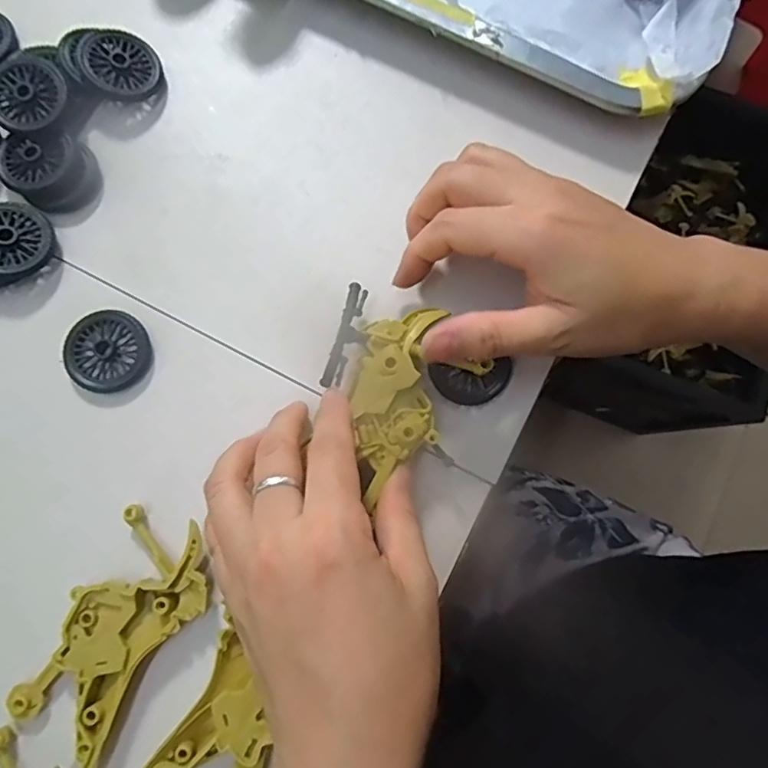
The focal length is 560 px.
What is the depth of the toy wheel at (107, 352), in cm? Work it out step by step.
Edges: (62, 352), (152, 352)
True size ≈ 4.2 cm
Size in pixels = 152 − 62 = 90 px
Distance = focal length × true size / size in pixels = 560 × 4.2 / 90 = 26.1 cm
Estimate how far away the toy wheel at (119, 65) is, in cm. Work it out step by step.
Edges: (78, 65), (162, 65)
True size ≈ 4.2 cm
Size in pixels = 162 − 78 = 84 px
Distance = focal length × true size / size in pixels = 560 × 4.2 / 84 = 28.0 cm
